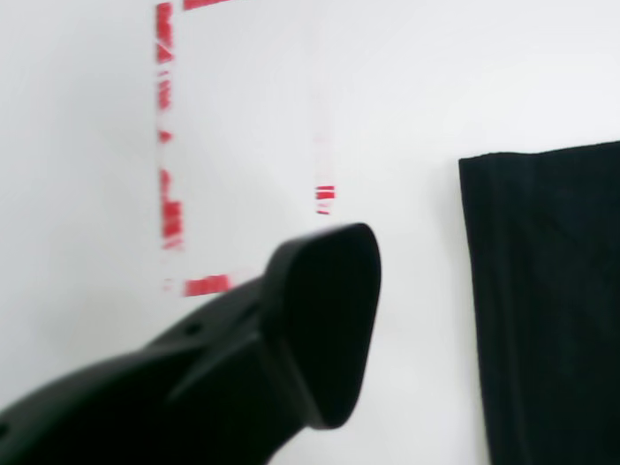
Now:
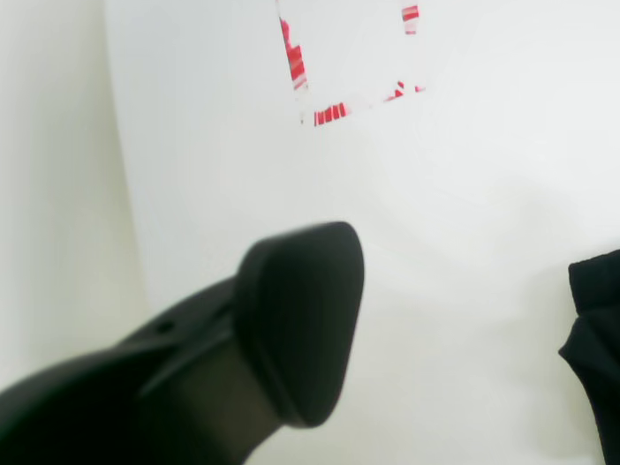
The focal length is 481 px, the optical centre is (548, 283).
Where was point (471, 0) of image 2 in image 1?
[396, 191]
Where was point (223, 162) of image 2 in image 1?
[47, 319]
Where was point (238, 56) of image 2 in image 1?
[91, 192]
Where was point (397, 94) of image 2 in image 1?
hidden
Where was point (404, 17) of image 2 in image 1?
[316, 193]
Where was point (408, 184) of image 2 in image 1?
hidden
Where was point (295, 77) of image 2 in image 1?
[166, 233]
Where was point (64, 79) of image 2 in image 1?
out of view
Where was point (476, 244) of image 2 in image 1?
[376, 464]
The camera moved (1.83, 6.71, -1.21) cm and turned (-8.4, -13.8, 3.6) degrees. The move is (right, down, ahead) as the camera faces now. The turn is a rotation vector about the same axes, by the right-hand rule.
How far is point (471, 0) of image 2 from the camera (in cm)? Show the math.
Match in image 1: (396, 191)
Lens distortion: small
With the camera's turn undone = (396, 191) rotated by (8.4, 13.8, -3.6) degrees = (506, 127)
Disparity in y = 127 − 0 = 127 px
Pixels from centre = 127 − 283 = -156 px
Depth = (focal length × move down − pixels from centre × move ahead) ÷ disparity = (481 × 6.71 − (-156) × (-1.21)) ÷ 127 = (3227.51 − 188.76) ÷ 127 = 3038.75 ÷ 127 = 23.9 cm
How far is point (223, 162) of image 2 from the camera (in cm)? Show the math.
Match in image 1: (47, 319)
Lens distortion: too large to triangulate
Depth ≈ 29.2 cm
